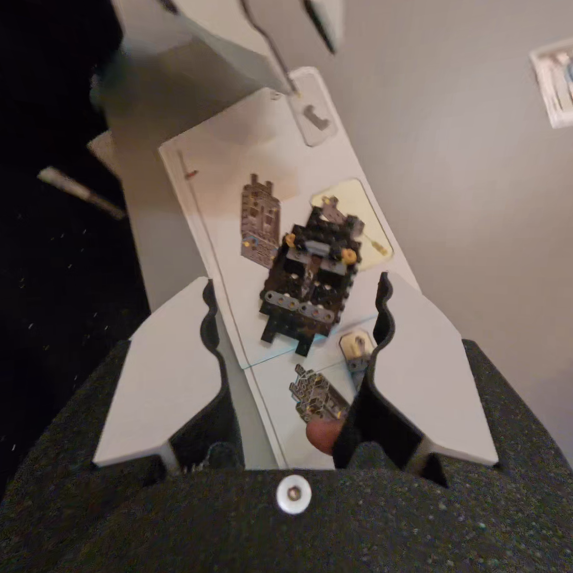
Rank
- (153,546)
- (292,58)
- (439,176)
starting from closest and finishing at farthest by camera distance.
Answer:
(153,546), (439,176), (292,58)

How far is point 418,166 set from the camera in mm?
190

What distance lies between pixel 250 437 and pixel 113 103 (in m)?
0.286

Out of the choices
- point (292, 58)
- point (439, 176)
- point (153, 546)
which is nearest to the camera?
point (153, 546)

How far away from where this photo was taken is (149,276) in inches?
8.80

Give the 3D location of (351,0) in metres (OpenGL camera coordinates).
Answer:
(0.049, 0.208, -0.214)

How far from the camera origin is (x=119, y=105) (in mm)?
249

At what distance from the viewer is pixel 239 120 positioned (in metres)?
0.222

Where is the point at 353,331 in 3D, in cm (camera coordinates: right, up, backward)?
(4.4, -3.0, -18.3)

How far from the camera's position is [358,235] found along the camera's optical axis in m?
0.189

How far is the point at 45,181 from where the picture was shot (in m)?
0.262

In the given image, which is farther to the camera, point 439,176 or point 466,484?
point 439,176

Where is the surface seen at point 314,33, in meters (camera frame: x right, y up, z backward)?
(0.022, 0.186, -0.217)

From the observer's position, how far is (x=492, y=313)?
16.9 centimetres

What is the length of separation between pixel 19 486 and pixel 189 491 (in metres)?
0.034

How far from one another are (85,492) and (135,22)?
0.340 metres

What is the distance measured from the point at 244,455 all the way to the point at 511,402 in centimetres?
17.1

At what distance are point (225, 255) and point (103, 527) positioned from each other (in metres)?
0.176

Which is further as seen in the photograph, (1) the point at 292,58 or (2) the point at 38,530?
(1) the point at 292,58

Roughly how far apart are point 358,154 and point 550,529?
0.669ft

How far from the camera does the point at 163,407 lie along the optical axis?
0.226ft

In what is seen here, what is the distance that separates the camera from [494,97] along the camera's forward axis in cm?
18.4
